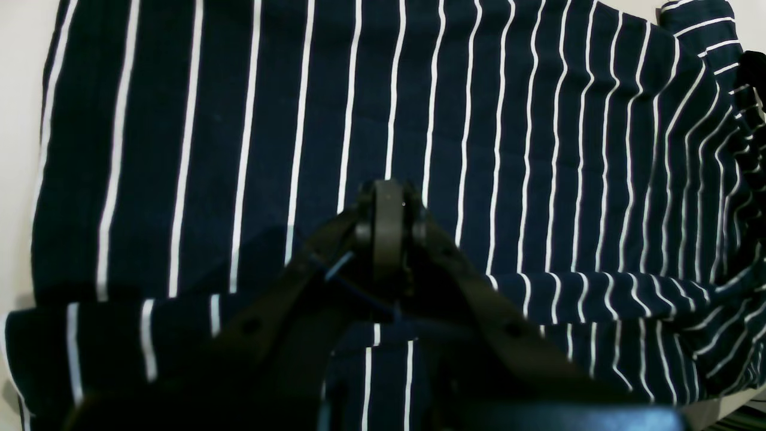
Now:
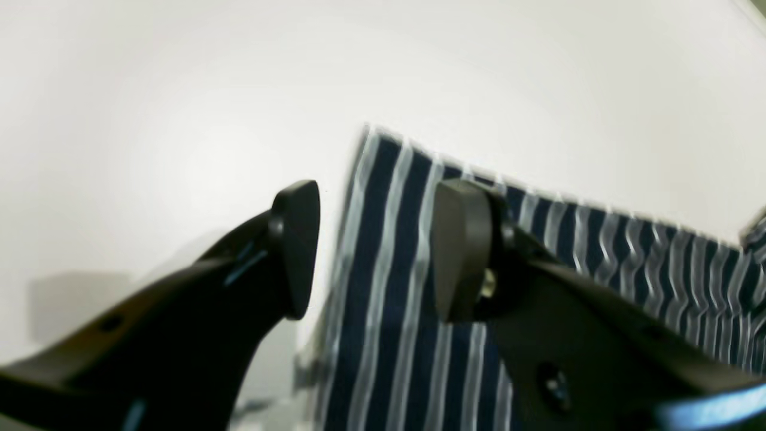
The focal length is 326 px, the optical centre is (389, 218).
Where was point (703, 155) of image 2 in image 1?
out of view
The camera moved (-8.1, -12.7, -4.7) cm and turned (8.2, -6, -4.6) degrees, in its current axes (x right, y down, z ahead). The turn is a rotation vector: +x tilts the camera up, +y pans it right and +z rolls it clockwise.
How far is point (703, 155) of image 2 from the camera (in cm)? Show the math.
Match in image 1: out of view, so can't triangulate
Depth by eye ≈ 31.1 cm
